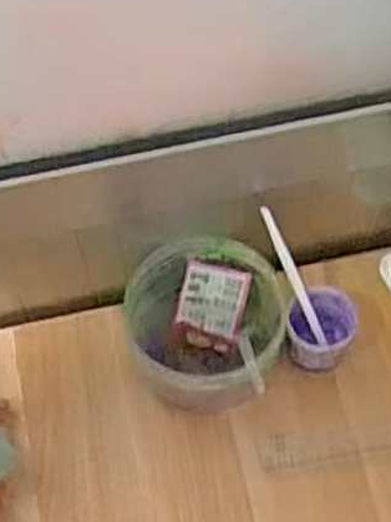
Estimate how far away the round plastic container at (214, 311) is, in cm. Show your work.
Edges: (204, 236), (204, 407)
True size ≈ 12.9 cm
Apparent size = 407 - 236 = 171 px
Focal length ≈ 860 px
Distance = focal length × true size / apparent size = 860 × 12.9 / 171 = 64.9 cm
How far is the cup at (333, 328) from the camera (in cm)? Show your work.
Edges: (323, 286), (323, 371)
True size ≈ 6.5 cm
Apparent size = 371 - 286 = 85 px
Distance = focal length × true size / apparent size = 860 × 6.5 / 85 = 65.8 cm
